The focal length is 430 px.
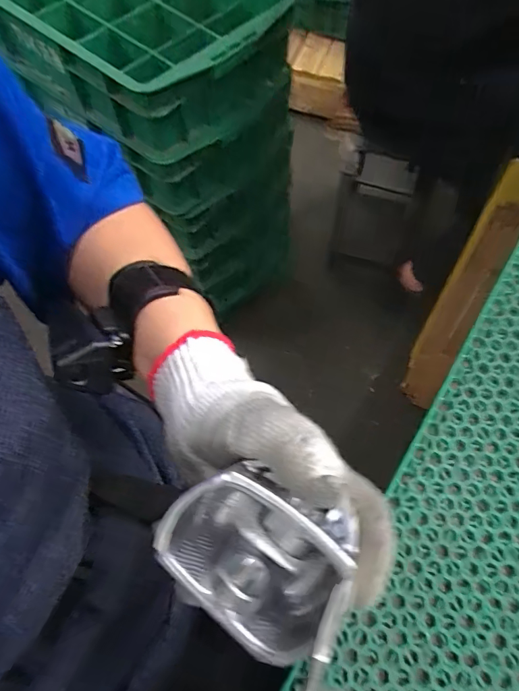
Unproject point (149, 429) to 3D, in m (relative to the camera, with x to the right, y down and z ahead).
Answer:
(-0.112, 0.097, 0.451)

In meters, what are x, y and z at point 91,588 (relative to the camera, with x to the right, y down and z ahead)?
(-0.119, 0.177, 0.284)

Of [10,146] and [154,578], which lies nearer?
[10,146]

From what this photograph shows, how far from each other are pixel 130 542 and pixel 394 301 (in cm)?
97.9

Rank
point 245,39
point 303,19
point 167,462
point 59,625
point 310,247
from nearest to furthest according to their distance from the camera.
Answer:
point 59,625 < point 167,462 < point 245,39 < point 310,247 < point 303,19

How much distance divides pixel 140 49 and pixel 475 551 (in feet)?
2.662

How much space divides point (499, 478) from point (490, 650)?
10.9 cm

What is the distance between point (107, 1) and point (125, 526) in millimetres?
831

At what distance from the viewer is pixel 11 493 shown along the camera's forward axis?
0.201 meters

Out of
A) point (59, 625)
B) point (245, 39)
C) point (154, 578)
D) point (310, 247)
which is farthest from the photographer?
point (310, 247)

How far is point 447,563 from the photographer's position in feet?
0.767

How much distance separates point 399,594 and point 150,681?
0.249 meters

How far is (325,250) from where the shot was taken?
1270 mm

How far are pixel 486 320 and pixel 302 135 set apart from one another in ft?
4.113

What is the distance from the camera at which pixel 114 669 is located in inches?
11.57

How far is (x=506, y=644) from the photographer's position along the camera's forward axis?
205 millimetres

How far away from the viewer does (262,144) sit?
863 millimetres

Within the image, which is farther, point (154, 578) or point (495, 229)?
point (495, 229)

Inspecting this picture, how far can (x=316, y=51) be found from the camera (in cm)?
142.2

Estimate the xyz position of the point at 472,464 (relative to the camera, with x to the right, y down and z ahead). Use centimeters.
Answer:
(14.7, 8.4, 26.8)

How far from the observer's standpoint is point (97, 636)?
28.0cm

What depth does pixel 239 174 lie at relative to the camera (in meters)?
0.862
